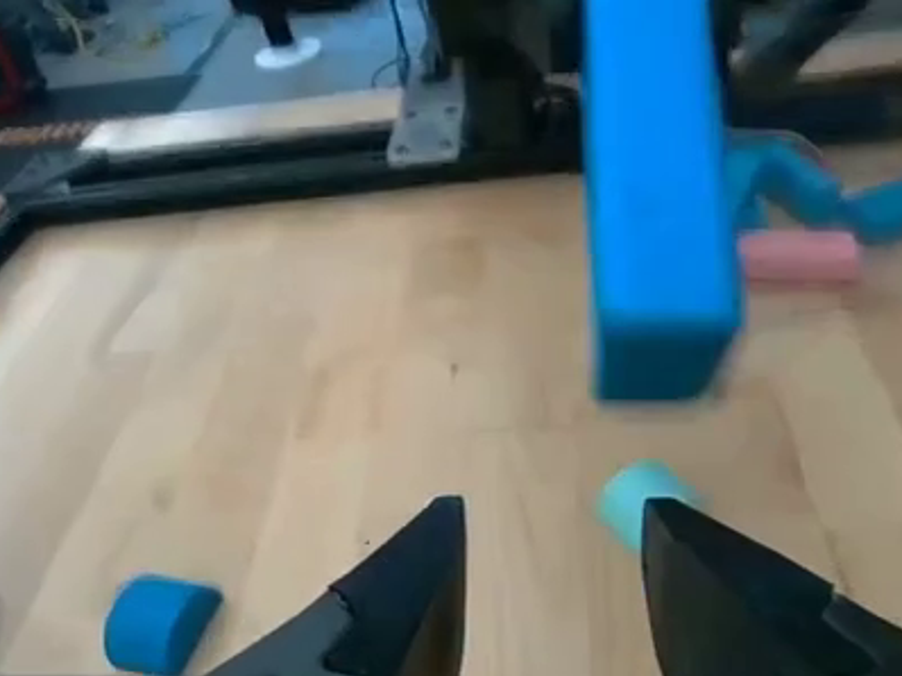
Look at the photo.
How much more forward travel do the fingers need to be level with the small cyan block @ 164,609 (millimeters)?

Around 138mm forward.

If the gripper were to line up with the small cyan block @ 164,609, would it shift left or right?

It's left for the small cyan block @ 164,609.

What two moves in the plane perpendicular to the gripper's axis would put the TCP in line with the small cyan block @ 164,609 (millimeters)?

You'd move 132mm left and 108mm down.

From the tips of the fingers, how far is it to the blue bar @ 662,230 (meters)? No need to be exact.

Distance is 0.05m.

